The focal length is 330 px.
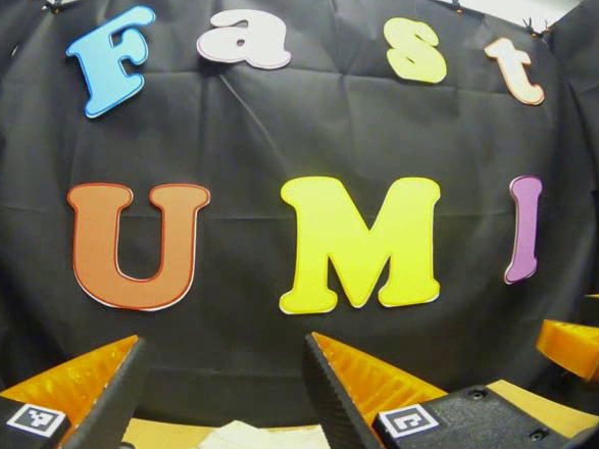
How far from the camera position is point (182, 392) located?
55.9cm

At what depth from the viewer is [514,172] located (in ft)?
2.202

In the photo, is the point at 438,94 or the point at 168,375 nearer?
the point at 168,375

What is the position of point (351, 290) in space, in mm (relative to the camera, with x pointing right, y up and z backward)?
(103, -143, -614)

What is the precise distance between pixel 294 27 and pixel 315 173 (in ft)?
1.486

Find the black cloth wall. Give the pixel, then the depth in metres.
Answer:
[247,136], 0.628 metres

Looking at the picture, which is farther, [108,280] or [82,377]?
[108,280]

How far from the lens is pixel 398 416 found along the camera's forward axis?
2.84 inches

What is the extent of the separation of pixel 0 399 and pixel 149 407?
669 millimetres

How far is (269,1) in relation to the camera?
0.683 m

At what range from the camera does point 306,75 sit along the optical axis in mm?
668

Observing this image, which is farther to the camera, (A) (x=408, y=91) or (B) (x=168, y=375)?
(A) (x=408, y=91)

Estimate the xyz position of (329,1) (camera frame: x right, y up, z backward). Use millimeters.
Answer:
(120, 688, -706)

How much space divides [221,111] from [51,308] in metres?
0.608

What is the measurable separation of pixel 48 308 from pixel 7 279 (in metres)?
0.124

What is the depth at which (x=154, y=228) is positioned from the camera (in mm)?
594

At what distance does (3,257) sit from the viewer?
1.584 feet

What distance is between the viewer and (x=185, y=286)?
1.932 feet
